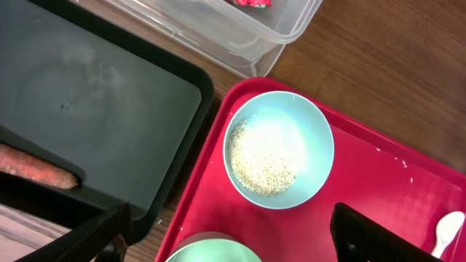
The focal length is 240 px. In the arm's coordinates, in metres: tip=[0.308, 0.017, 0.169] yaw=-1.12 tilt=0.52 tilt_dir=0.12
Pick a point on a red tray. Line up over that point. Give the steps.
Red tray: pixel (397, 185)
Going straight down, the gripper lands at: (203, 167)
Offset right in the picture ≈ 0.263 m
Offset up in the picture ≈ -0.031 m
Picture right, in the arm's axes = (cos(yaw), sin(yaw)) = (cos(-1.12), sin(-1.12)) = (0.436, -0.900)
Picture up, in the arm's axes = (-sin(yaw), cos(yaw)) = (0.900, 0.436)
Move = offset right · picture right + offset up · picture up = 0.263 · (0.436, -0.900) + (-0.031) · (0.900, 0.436) = (0.087, -0.250) m
Goal = tip + move = (0.308, 0.017) + (0.087, -0.250) = (0.395, -0.233) m
Distance to move = √(0.087² + (-0.250)²) = 0.265 m
Lined up to begin with (within 0.02 m)? 0.265 ≥ 0.02, so no
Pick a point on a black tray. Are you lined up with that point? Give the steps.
Black tray: pixel (67, 207)
Going straight down, the gripper lands at: (203, 167)
Offset right in the picture ≈ -0.135 m
Offset up in the picture ≈ -0.039 m
Picture right, in the arm's axes = (cos(yaw), sin(yaw)) = (cos(-1.12), sin(-1.12)) = (0.436, -0.900)
Picture up, in the arm's axes = (-sin(yaw), cos(yaw)) = (0.900, 0.436)
Move = offset right · picture right + offset up · picture up = -0.135 · (0.436, -0.900) + (-0.039) · (0.900, 0.436) = (-0.094, 0.104) m
Goal = tip + move = (0.308, 0.017) + (-0.094, 0.104) = (0.214, 0.121) m
Distance to move = √((-0.094)² + 0.104²) = 0.140 m
Lined up (within 0.02 m)? 0.140 ≥ 0.02, so no
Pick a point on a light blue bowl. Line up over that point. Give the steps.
Light blue bowl: pixel (279, 108)
Going straight down, the gripper lands at: (203, 167)
Offset right in the picture ≈ 0.084 m
Offset up in the picture ≈ 0.066 m
Picture right, in the arm's axes = (cos(yaw), sin(yaw)) = (cos(-1.12), sin(-1.12)) = (0.436, -0.900)
Picture up, in the arm's axes = (-sin(yaw), cos(yaw)) = (0.900, 0.436)
Move = offset right · picture right + offset up · picture up = 0.084 · (0.436, -0.900) + 0.066 · (0.900, 0.436) = (0.096, -0.047) m
Goal = tip + move = (0.308, 0.017) + (0.096, -0.047) = (0.404, -0.030) m
Distance to move = √(0.096² + (-0.047)²) = 0.107 m
Lined up to begin with (within 0.02 m)? 0.107 ≥ 0.02, so no
